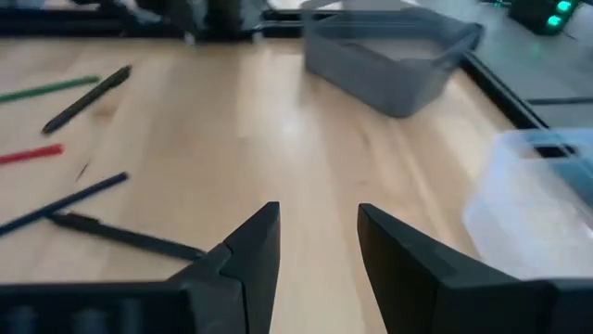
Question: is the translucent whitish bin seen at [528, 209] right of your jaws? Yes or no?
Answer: yes

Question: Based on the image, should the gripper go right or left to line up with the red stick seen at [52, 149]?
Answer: left

